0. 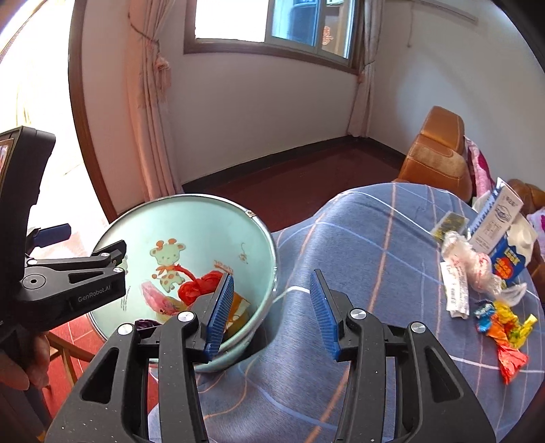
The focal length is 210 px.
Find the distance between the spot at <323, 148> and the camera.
About 2013 mm.
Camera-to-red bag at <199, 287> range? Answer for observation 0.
About 306 mm.
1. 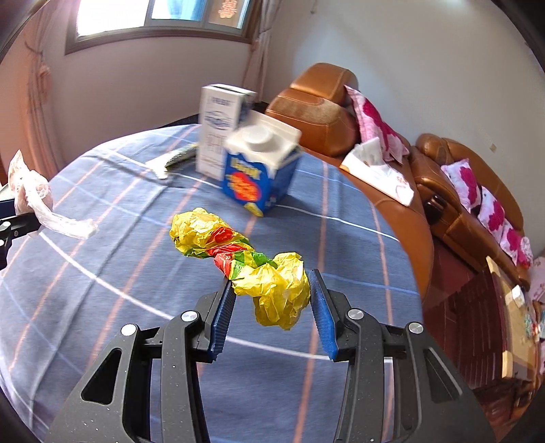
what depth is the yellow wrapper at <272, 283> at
About 91 mm.
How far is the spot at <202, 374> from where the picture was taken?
About 130 mm.
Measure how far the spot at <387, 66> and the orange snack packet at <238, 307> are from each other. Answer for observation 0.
About 2719 mm.
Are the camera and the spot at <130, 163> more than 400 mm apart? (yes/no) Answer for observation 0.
Yes.
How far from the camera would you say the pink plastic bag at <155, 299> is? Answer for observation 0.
About 267 mm.
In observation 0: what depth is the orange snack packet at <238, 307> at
About 224 mm.
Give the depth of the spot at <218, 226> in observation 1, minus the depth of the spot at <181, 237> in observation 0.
-186 mm.
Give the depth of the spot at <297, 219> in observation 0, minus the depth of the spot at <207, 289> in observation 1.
1047 mm.
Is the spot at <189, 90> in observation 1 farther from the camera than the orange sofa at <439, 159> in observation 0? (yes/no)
Yes.
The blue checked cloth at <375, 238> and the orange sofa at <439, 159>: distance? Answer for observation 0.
About 983 mm.
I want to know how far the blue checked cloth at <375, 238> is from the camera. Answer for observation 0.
About 224 mm.
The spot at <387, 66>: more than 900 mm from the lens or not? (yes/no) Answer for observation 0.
Yes.
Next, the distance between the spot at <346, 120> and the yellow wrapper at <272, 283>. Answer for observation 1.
About 1161 mm.
